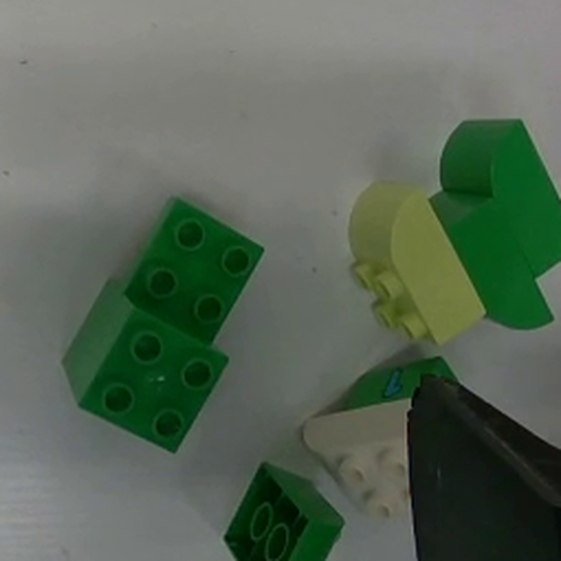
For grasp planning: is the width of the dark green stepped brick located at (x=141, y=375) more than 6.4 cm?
No
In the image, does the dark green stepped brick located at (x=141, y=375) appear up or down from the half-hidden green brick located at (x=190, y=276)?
down
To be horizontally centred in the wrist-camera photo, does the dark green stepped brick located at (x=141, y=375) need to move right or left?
right
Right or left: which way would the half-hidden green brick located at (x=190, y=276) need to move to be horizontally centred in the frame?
right
